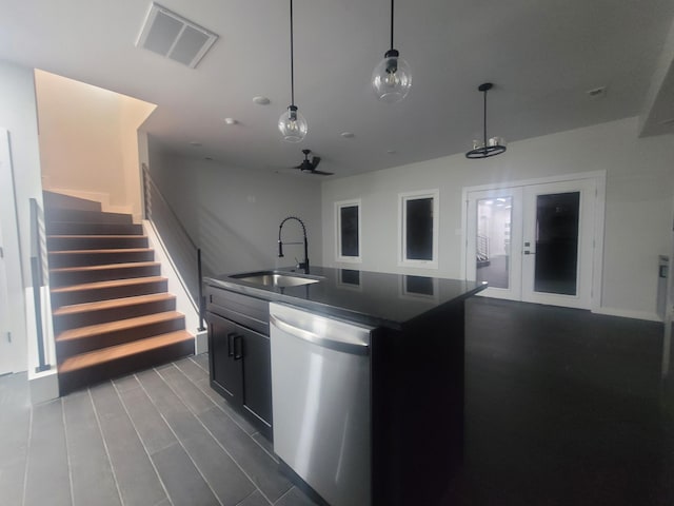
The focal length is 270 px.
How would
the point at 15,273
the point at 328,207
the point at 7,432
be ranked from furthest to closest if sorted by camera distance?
the point at 328,207 → the point at 15,273 → the point at 7,432

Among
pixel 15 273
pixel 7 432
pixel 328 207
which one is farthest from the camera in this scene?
pixel 328 207

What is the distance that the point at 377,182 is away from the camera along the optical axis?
20.9ft

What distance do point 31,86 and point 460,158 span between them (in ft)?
18.8

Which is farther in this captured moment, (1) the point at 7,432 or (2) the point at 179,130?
(2) the point at 179,130

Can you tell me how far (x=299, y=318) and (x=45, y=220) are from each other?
2.80m

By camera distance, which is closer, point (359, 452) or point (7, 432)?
point (359, 452)

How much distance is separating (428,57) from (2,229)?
12.9ft

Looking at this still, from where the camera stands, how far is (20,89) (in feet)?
7.54

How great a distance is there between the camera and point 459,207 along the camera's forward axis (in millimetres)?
5145

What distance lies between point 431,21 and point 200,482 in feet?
10.5

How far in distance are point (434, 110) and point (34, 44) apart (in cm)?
372

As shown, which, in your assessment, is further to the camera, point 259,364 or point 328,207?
point 328,207

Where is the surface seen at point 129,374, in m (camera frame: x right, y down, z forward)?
(-1.94, 1.14, 2.49)

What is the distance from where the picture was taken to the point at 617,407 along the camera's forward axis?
6.12 ft

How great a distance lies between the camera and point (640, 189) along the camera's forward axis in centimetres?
356

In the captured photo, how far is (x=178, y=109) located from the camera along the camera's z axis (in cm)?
314

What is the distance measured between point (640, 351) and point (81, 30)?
18.5 feet

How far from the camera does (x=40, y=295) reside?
89.5 inches

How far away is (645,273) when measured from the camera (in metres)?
3.56

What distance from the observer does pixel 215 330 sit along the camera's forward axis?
6.38ft

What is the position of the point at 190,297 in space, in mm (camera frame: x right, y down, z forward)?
(-1677, 511, 3035)

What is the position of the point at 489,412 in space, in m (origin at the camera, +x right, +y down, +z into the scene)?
(1.06, 1.11, 1.86)
